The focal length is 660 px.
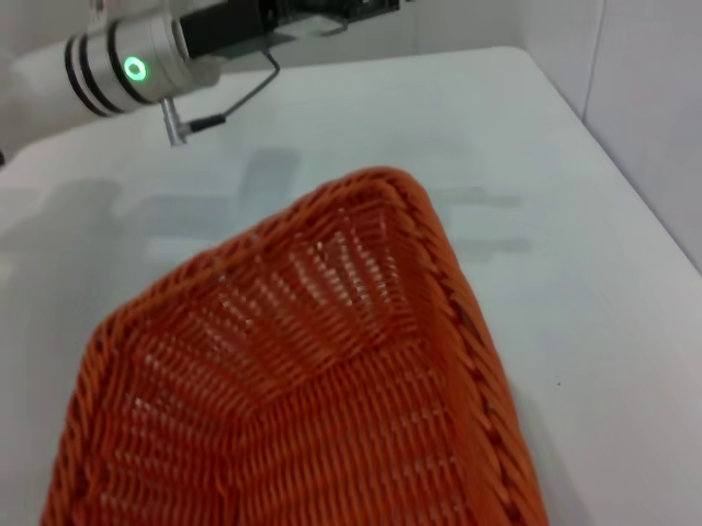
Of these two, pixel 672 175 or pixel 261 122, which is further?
pixel 261 122

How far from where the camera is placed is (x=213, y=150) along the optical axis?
657mm

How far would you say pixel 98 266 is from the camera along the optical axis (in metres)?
0.532

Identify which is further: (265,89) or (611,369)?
(265,89)

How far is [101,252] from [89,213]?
0.065 metres

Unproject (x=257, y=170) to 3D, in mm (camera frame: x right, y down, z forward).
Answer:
(-95, -88, 621)

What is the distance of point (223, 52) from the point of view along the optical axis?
440mm

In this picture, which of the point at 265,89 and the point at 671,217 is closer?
the point at 671,217

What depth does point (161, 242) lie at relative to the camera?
0.548 m

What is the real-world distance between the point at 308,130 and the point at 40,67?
0.275 m

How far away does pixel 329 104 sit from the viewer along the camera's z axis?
0.711m

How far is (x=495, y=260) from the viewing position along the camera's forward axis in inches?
19.25

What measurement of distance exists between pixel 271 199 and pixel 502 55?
14.00 inches

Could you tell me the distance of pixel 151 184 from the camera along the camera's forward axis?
0.620 metres

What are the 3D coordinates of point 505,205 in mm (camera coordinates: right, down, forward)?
(119, -48, 539)

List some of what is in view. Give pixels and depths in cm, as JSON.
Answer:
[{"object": "silver arm segment", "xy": [121, 65], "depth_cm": 43.6}]

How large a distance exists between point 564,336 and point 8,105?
0.400m

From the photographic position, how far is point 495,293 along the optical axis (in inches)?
18.20
